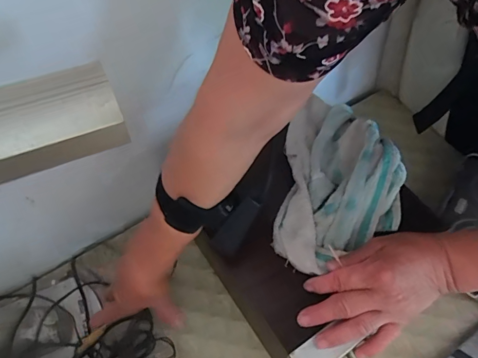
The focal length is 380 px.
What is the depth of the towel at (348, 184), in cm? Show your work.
Opposite edges: (313, 94), (313, 274)
Physical size ≈ 19.9 cm
Apparent size = 274 - 94 = 180 px
Distance = focal length · physical size / apparent size = 380 · 19.9 / 180 = 42.0 cm
